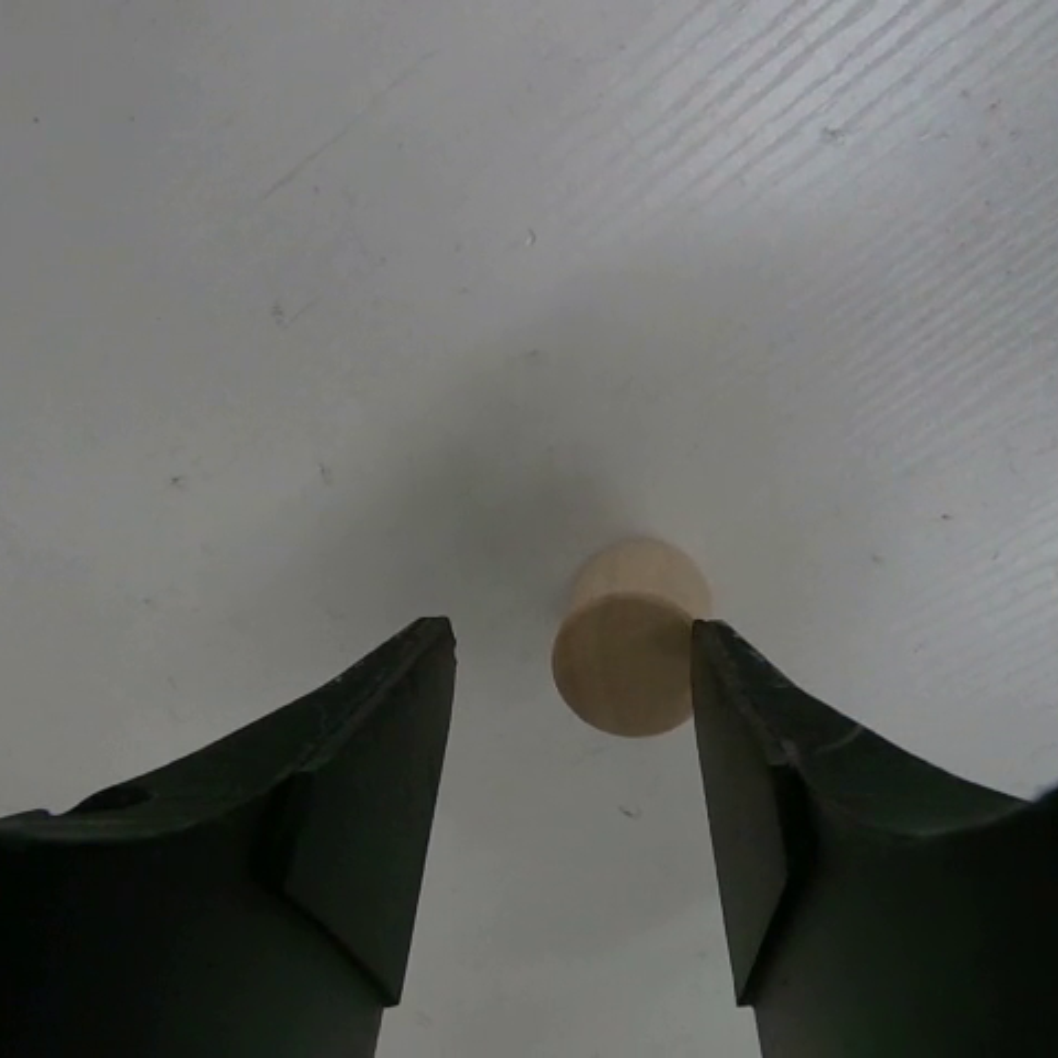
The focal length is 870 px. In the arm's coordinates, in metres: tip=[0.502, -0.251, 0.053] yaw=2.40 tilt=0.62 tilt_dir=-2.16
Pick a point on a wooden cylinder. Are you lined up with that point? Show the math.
Wooden cylinder: at (640, 594)
Spot straight below the gripper: (568, 626)
Gap right in the picture ≈ 0.012 m
Gap up in the picture ≈ 0.006 m
Picture right, in the arm's axes = (cos(yaw), sin(yaw)) = (cos(2.40), sin(2.40)) = (-0.737, 0.675)
Picture up, in the arm's axes = (-sin(yaw), cos(yaw)) = (-0.675, -0.737)
Move = gap right × picture right + gap up × picture up = 0.012 × (-0.737, 0.675) + 0.006 × (-0.675, -0.737) = (-0.013, 0.004) m
Target = tip + move = (0.502, -0.251) + (-0.013, 0.004) = (0.489, -0.247) m
Length of the move = √((-0.013)² + 0.004²) = 0.014 m
Lined up (within 0.02 m)? 0.014 < 0.02, so yes
